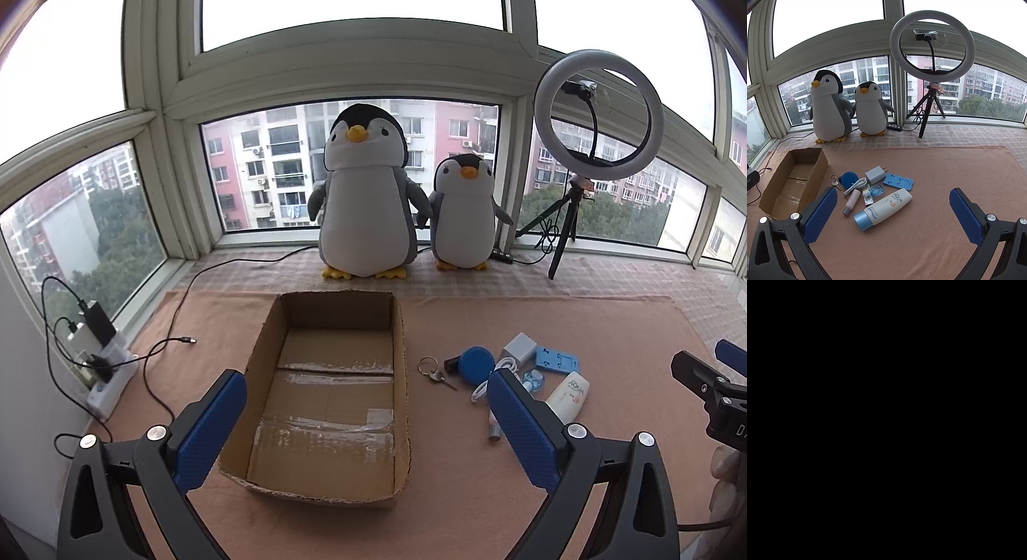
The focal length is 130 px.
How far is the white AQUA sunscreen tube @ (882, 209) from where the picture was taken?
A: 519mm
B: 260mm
B
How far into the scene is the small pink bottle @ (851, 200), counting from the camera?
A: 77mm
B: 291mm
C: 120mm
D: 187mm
B
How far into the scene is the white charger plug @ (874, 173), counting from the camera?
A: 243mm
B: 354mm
B
